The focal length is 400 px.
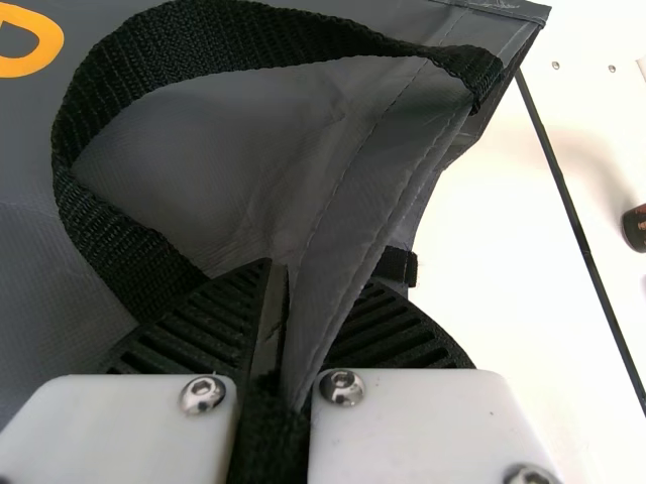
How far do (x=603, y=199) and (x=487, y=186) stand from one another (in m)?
0.201

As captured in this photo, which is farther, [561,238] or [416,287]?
[561,238]

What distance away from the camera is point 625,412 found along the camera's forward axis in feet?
1.418

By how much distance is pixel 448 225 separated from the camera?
16.14 inches

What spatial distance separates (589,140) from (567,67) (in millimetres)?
120

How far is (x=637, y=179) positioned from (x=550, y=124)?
0.166 metres

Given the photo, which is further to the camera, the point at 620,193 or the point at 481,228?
the point at 620,193

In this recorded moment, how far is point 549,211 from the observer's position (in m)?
0.474

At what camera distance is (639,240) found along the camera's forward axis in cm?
50.6

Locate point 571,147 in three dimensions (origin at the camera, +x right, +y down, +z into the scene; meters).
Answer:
(0.335, -0.119, 0.525)

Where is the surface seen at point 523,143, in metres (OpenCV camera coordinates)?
(0.251, -0.115, 0.490)

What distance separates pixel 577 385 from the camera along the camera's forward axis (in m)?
0.417

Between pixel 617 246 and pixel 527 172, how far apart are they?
16.1 cm

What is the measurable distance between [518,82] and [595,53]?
0.204 metres

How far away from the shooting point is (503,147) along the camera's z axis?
18.65 inches

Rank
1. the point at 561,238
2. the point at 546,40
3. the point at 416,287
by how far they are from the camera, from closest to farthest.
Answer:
the point at 416,287
the point at 561,238
the point at 546,40

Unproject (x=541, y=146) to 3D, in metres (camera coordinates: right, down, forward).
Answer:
(0.281, -0.115, 0.502)

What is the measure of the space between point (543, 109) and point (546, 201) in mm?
139

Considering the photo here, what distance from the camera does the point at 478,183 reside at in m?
0.443

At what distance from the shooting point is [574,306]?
446 mm

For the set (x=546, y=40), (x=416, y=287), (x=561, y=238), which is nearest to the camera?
(x=416, y=287)

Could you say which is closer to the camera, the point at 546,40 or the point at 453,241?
the point at 453,241

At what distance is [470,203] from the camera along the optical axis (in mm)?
430
